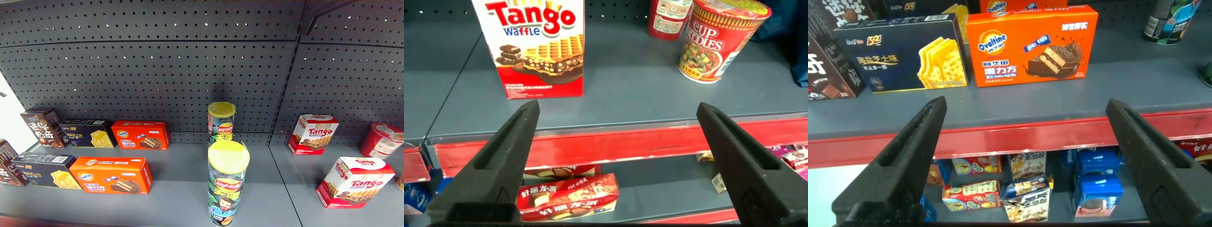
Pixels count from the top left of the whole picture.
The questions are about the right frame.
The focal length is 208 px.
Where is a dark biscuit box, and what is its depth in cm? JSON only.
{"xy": [902, 54], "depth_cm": 29.4}
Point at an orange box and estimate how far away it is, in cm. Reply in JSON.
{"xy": [1033, 46], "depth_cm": 29.4}
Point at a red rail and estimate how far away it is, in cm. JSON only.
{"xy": [1016, 136], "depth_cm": 28.0}
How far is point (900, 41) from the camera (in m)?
0.283
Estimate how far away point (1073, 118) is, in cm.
27.8
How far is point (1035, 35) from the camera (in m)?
0.284
